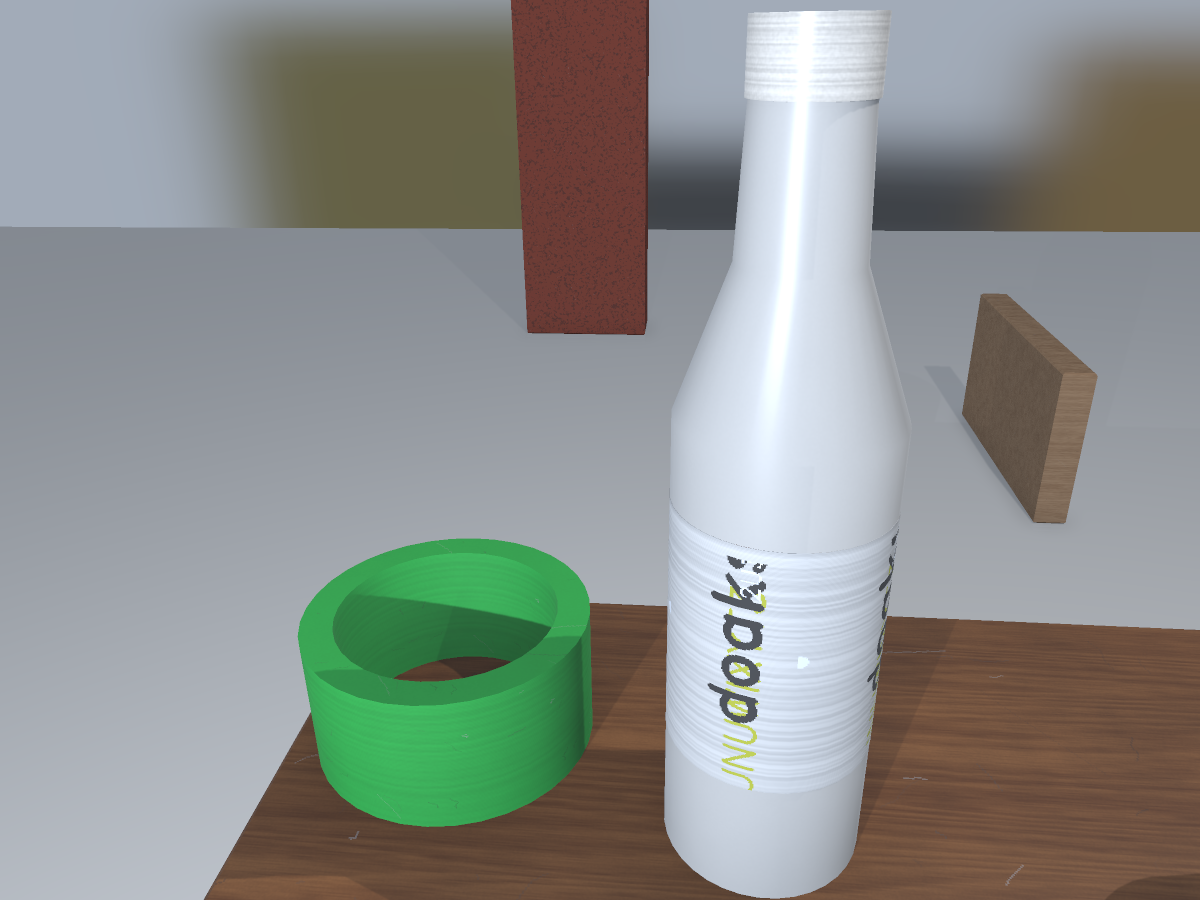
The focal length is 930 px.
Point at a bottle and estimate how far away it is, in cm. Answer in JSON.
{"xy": [786, 481], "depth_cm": 21.2}
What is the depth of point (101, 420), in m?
2.430
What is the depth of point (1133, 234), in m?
4.303
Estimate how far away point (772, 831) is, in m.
0.256
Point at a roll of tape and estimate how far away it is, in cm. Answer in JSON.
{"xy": [455, 724], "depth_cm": 27.7}
